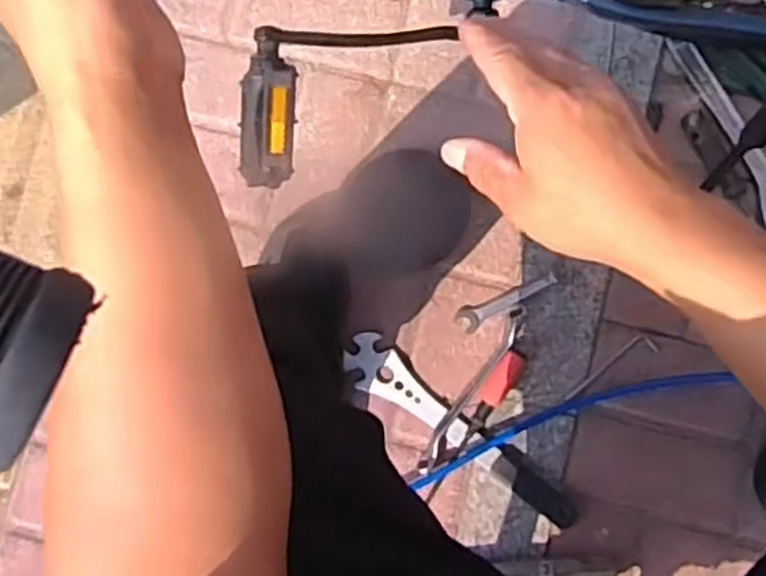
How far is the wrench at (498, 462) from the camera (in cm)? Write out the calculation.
Opposite edges: (351, 348), (574, 519)
Real size across the line of sight ≈ 32.2 cm
Apparent size = sqrt((574 - 351)^2 + (519 - 348)^2) = 281 px
Focal length ≈ 800 px
Distance from the camera = focal length * real size / apparent size = 800 * 32.2 / 281 = 91.7 cm
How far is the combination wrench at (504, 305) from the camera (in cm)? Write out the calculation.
Opposite edges: (460, 324), (549, 273)
Real size across the line of sight ≈ 11.9 cm
Apparent size = sqrt((549 - 460)^2 + (324 - 273)^2) = 103 px
Distance from the camera = focal length * real size / apparent size = 800 * 11.9 / 103 = 92.4 cm
